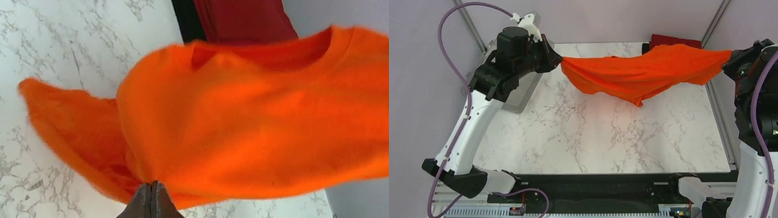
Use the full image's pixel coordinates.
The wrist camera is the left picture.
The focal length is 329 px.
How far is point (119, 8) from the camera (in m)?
0.627
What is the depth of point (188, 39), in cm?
67.0
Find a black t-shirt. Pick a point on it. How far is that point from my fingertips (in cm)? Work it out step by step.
Where the fingertips would meet: at (150, 191), depth ≈ 14.9 cm
Black t-shirt: at (183, 8), depth ≈ 67.5 cm
Forward = object depth − fingertip depth = 67.5 − 14.9 = 52.6 cm
Right of the fingertips ≈ 6.2 cm
Down from the fingertips ≈ -31.5 cm
Distance = √(forward² + right² + down²) = √(52.6² + 6.2² + (-31.5)²) = 61.6 cm
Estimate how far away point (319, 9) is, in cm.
77.3
